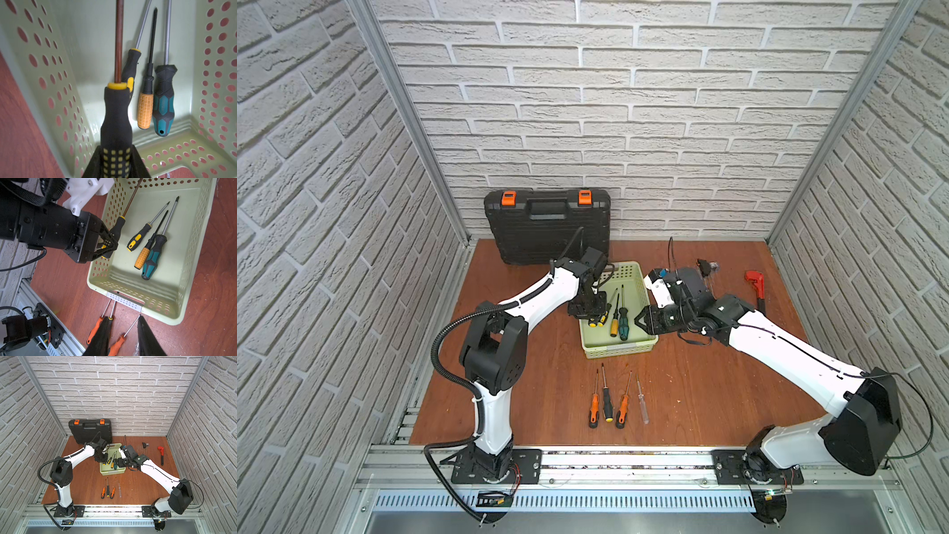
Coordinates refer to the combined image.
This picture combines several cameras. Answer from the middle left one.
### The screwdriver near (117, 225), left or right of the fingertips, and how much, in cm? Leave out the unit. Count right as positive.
-1.2

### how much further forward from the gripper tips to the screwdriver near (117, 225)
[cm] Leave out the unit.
17.0

